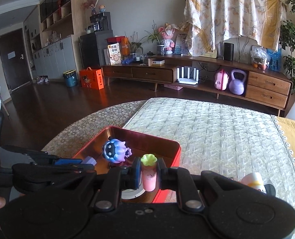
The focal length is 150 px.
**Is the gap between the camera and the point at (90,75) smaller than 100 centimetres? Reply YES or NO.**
NO.

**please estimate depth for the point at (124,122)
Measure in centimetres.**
49.6 centimetres.

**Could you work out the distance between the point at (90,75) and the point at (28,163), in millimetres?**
2303 millimetres.

